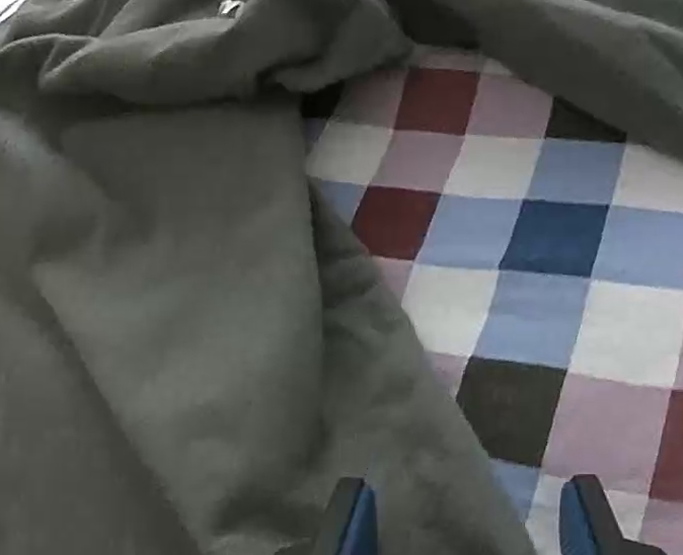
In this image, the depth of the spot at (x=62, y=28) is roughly 30.5 cm.
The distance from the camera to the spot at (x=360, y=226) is 18.6 cm.
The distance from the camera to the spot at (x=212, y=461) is 13.6 cm.
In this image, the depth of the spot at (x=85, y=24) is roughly 30.0 cm.
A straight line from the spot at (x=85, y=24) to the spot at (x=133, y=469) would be 24.6 cm long.
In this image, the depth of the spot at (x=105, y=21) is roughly 29.2 cm.
